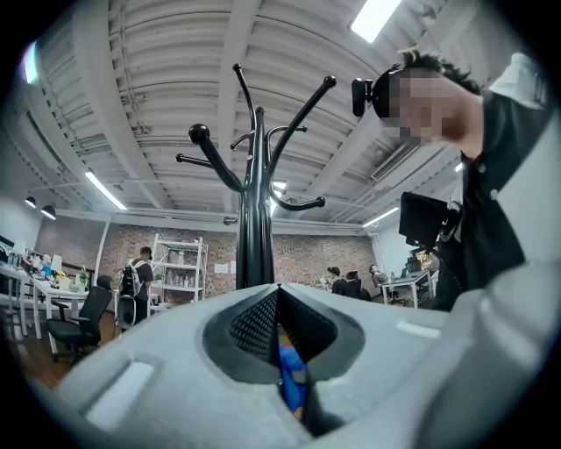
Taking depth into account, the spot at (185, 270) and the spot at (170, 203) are 180.5 cm apart.
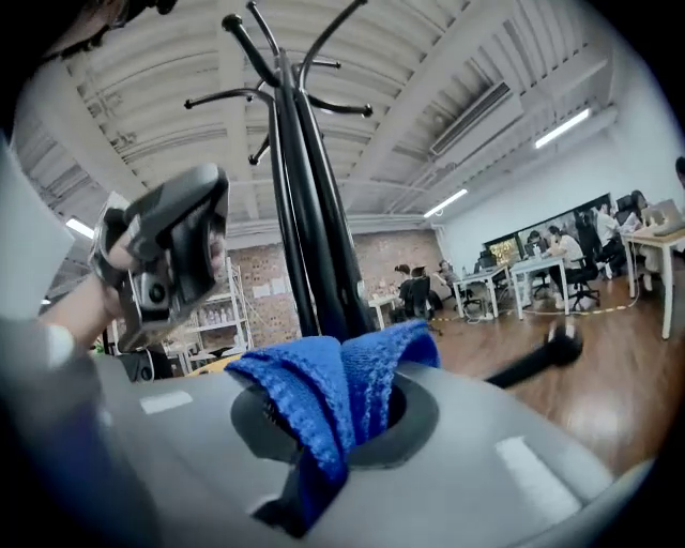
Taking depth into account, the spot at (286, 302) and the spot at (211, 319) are 144.2 cm apart.
